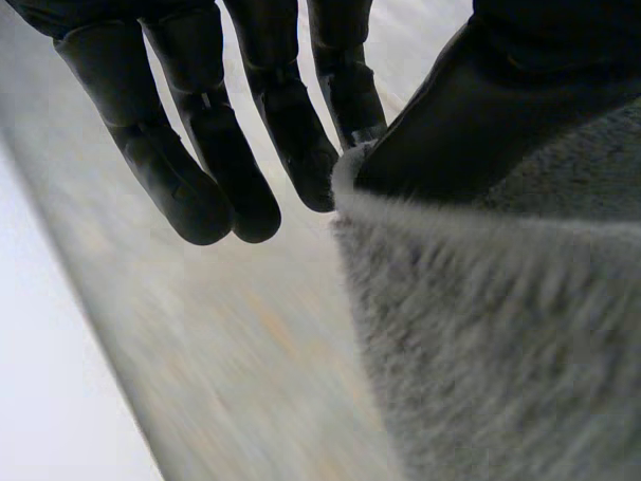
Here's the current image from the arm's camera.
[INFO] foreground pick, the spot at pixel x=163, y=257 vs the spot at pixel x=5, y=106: the spot at pixel x=163, y=257
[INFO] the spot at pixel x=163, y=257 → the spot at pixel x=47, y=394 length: 24.3 cm
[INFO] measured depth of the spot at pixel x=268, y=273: 58.2 cm
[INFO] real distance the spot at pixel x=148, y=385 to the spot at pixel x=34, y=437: 15.5 cm
